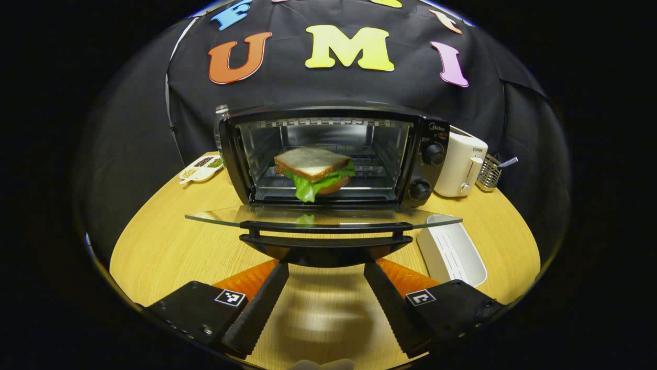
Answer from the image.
<question>From the camera's viewpoint, is the spot at (411, 185) closer in than the spot at (442, 128)?
A. No
B. Yes</question>
<answer>A</answer>
<question>Distance between the spot at (322, 275) and the spot at (442, 128) please
A. 981 mm
B. 1869 mm
C. 514 mm
D. 270 mm</question>
<answer>D</answer>
<question>The spot at (231, 75) is it farther from camera than the spot at (344, 202)?
A. No
B. Yes</question>
<answer>B</answer>
<question>From where this photo was taken, how far away is the spot at (322, 275)?
A. 182 mm
B. 308 mm
C. 521 mm
D. 107 mm</question>
<answer>A</answer>
